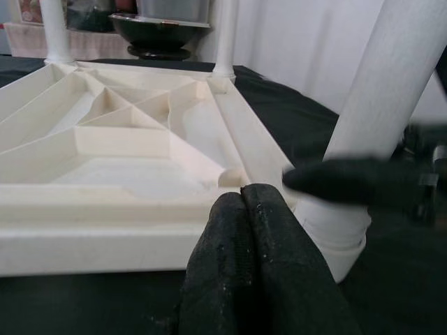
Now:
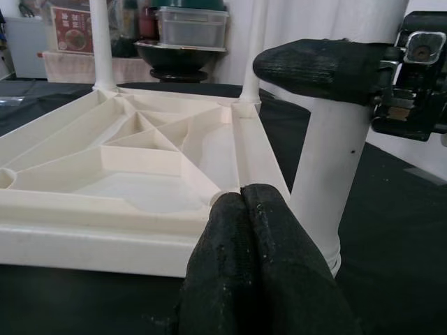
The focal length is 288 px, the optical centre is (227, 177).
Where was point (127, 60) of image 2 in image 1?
[102, 35]
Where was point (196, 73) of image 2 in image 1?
[178, 51]
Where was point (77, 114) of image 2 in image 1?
[40, 92]
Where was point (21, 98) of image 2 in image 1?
out of view
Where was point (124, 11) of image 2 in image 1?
out of view
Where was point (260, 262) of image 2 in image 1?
on the gripper
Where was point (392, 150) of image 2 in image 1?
hidden
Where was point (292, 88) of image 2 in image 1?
moved
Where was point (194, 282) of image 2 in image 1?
on the gripper
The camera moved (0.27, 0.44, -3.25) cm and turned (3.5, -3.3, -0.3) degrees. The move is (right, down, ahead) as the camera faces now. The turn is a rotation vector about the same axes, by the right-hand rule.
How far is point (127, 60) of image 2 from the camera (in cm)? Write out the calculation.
Match in image 1: (102, 35)
Lens distortion: too large to triangulate
Estimated depth ≈ 100.6 cm
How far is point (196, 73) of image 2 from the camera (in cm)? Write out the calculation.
Match in image 1: (178, 51)
Lens distortion: small
Without the rotation = (178, 51) rotated by (-3.5, 3.3, 0.3) degrees = (196, 72)
Parallax in y = 72 − 73 = -1 px, too small to triangulate
Estimated depth ≈ 102.1 cm
